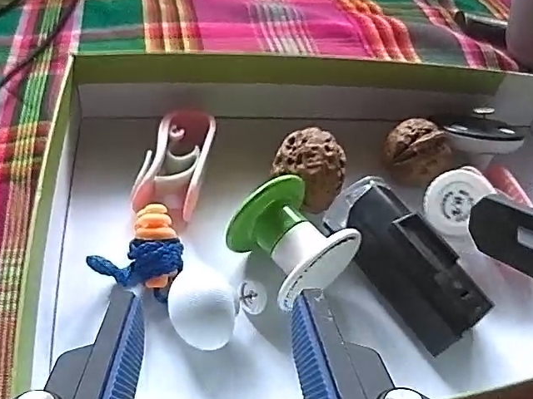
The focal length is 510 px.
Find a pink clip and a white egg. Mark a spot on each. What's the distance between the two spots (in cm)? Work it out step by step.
Pink clip: pixel (176, 161), depth ≈ 19.0 cm
White egg: pixel (202, 315), depth ≈ 14.3 cm
Gap across the image ≈ 4.7 cm
Depth gap = 19.0 − 14.3 = 4.7 cm
Straight-line distance = √(gap across the image² + depth gap²) = √(4.7² + 4.7²) = 6.6 cm
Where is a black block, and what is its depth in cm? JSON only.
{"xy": [416, 265], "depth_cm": 15.8}
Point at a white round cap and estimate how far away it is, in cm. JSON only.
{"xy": [453, 195], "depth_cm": 17.7}
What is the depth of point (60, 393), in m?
0.082
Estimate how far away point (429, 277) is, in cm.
15.5
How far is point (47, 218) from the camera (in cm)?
15.5
